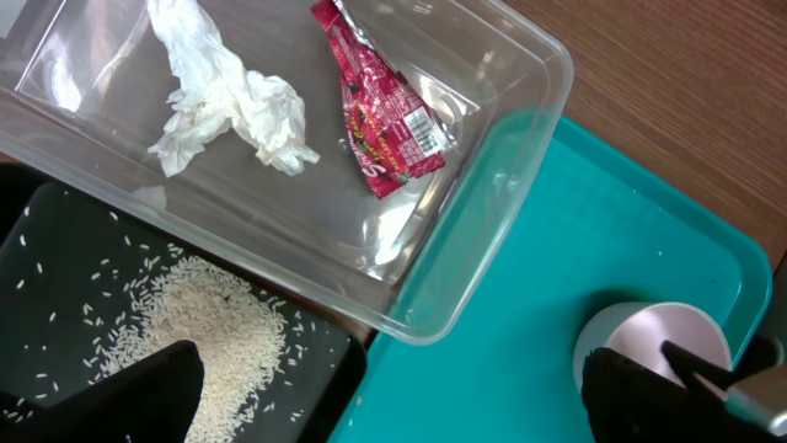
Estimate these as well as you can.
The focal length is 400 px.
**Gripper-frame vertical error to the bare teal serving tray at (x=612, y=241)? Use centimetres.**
In the gripper's frame, the vertical correction needed to align with the bare teal serving tray at (x=612, y=241) is 9.6 cm down.

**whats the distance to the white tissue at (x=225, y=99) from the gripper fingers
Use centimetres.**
The white tissue at (x=225, y=99) lies roughly 21.0 cm from the fingertips.

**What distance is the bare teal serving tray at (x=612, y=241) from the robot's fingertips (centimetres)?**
Measured at the fingertips, my distance to the bare teal serving tray is 31.8 cm.

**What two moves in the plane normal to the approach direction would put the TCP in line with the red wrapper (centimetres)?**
The planar move that aligns the end effector with the red wrapper is 0.3 cm right and 0.0 cm up.

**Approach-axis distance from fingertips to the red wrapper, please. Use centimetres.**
For the fingertips to be even with the red wrapper, the arm must advance 21.1 cm.

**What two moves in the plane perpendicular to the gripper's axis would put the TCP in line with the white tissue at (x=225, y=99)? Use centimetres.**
In the gripper's own frame, pointing the fingers straight at the white tissue at (x=225, y=99) calls for a shift of 10.3 cm left and 3.3 cm up.

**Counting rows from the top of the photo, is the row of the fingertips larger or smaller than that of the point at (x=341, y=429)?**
The row number is smaller for the fingertips.

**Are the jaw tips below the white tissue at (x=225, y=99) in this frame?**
Yes.

